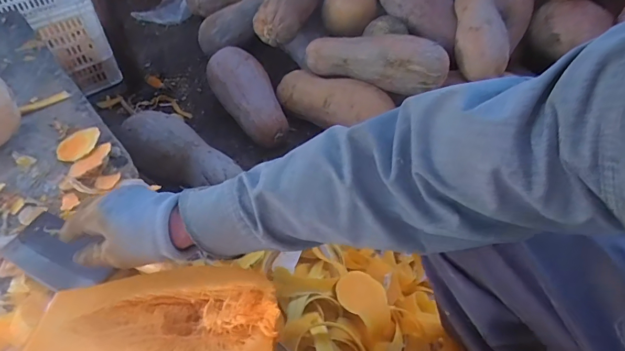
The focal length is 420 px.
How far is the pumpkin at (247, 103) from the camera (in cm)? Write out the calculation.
Endpoints: (217, 51), (283, 140)
Real size ≈ 31.1 cm
Apparent size = √((283 - 217)² + (140 - 51)²) = 111 px
Depth = focal length · real size / apparent size = 420 · 31.1 / 111 = 117.7 cm
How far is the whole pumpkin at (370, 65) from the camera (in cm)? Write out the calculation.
Endpoints: (307, 64), (449, 64)
Real size ≈ 36.8 cm
Apparent size = 449 - 307 = 142 px
Depth = focal length · real size / apparent size = 420 · 36.8 / 142 = 108.8 cm
